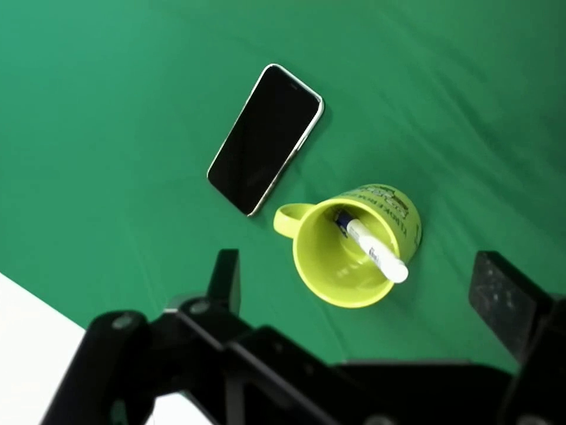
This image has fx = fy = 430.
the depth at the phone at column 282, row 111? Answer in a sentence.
In camera coordinates, the phone at column 282, row 111 has a depth of 42.8 centimetres.
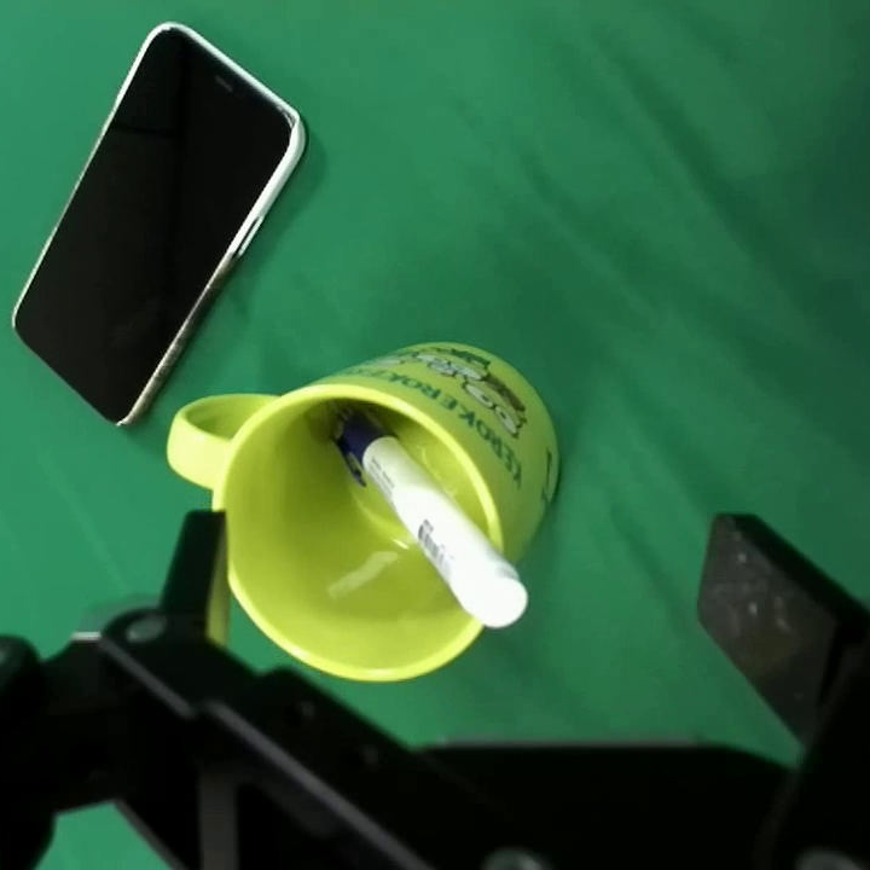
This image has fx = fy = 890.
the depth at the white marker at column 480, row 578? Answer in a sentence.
In camera coordinates, the white marker at column 480, row 578 has a depth of 20.5 centimetres.
